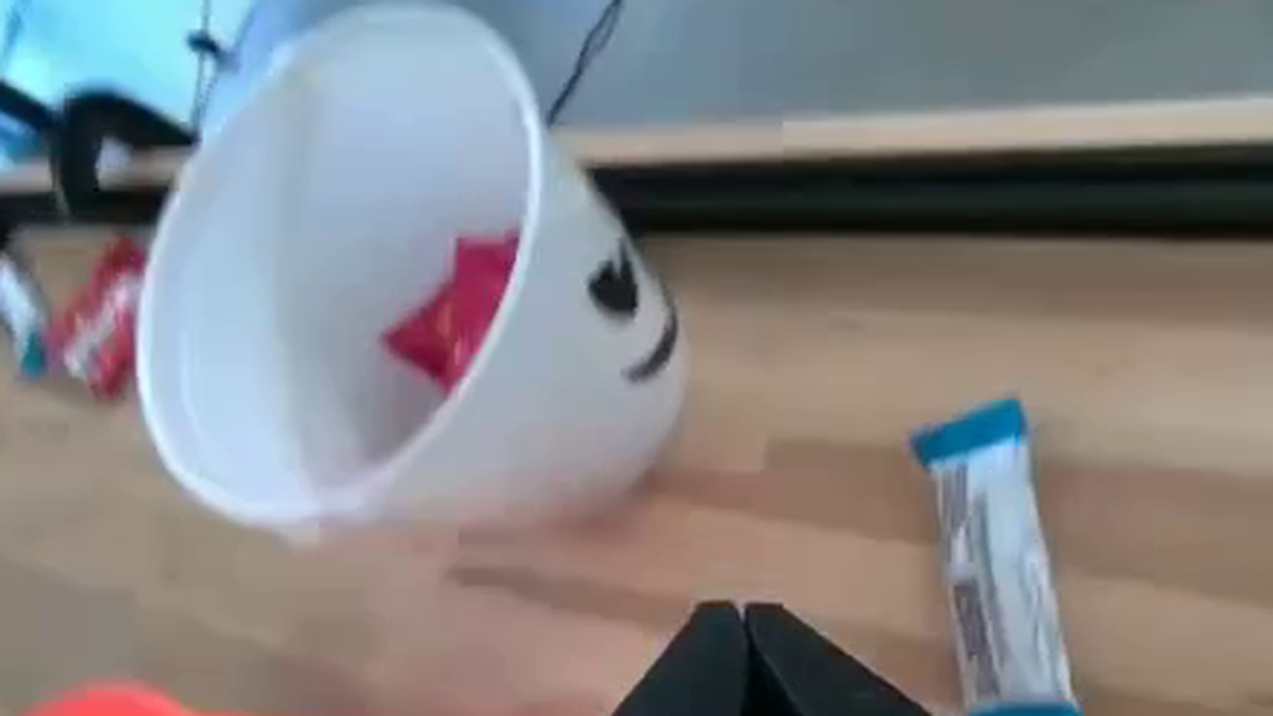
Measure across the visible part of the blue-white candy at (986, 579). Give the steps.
Real size ≈ 2.7 cm
Edge pixels: (949, 587), (1051, 568)
Size in the image = √((1051 - 949)² + (587 - 568)²) = 104 px
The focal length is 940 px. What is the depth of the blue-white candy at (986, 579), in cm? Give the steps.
Distance = focal length · real size / size in the image = 940 · 2.7 / 104 = 24.4 cm
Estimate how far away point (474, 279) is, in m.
0.325
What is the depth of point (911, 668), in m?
0.269
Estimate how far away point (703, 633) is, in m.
0.096
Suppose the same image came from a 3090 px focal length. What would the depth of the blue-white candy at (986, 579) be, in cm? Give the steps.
Distance = focal length · real size / size in the image = 3090 · 2.7 / 104 = 80.2 cm
